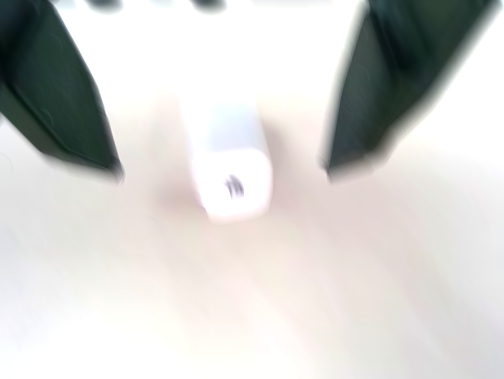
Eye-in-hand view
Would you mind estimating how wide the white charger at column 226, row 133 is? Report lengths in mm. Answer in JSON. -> {"result_mm": 22}
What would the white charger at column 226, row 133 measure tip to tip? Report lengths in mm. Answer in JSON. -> {"result_mm": 59}
